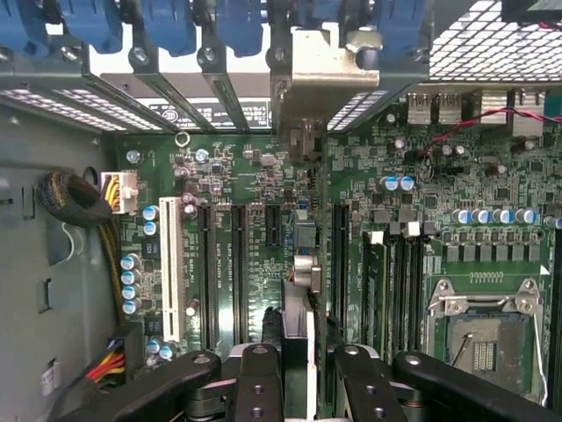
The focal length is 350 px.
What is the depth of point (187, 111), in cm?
15.6
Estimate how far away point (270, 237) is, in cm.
20.6
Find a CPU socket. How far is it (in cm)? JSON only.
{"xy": [483, 343], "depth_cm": 22.0}
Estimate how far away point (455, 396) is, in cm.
8.5
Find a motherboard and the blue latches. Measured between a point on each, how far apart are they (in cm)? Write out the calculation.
Motherboard: pixel (219, 167), depth ≈ 21.1 cm
Blue latches: pixel (167, 25), depth ≈ 8.8 cm
Difference across the image ≈ 2.1 cm
Depth difference = 21.1 - 8.8 = 12.3 cm
Straight-line distance = √(difference across the image² + depth difference²) = √(2.1² + 12.3²) = 12.5 cm
